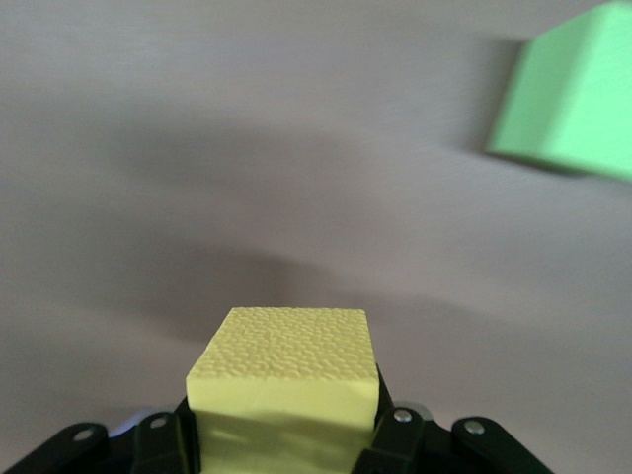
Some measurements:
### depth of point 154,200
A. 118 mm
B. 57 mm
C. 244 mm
C

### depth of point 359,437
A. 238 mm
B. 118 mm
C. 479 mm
B

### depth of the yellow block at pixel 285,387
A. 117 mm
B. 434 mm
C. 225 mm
A

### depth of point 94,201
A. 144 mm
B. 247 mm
B

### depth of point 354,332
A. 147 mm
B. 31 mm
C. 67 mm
A

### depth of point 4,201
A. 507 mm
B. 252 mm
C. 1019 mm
B

